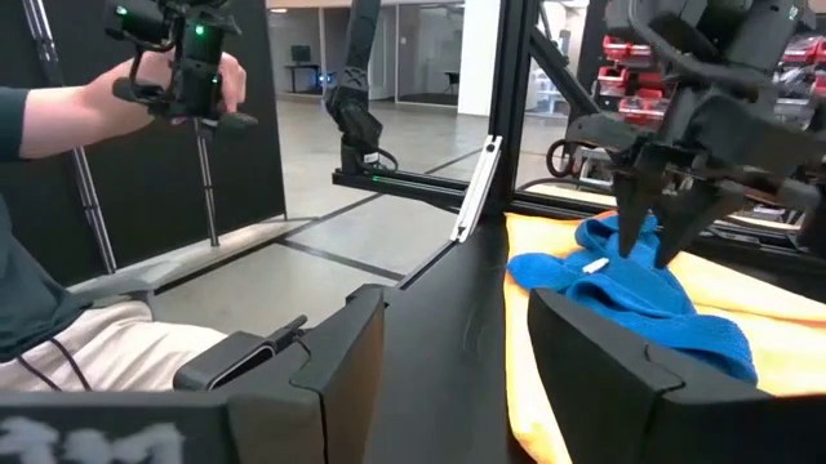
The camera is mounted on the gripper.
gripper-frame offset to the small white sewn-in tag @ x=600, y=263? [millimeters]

Right: 145 millimeters, then down: 92 millimeters, then forward: 227 millimeters

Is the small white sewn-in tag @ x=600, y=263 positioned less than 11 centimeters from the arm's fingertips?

No

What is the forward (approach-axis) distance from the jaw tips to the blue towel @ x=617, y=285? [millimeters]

182 millimeters

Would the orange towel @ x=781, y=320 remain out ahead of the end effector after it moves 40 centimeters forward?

No

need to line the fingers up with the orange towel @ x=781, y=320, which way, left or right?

Right

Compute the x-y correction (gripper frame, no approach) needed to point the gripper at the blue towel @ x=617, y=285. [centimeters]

Right: 13.9 centimeters, then down: 8.9 centimeters

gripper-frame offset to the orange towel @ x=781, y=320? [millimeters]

Right: 271 millimeters, then down: 119 millimeters, then forward: 181 millimeters

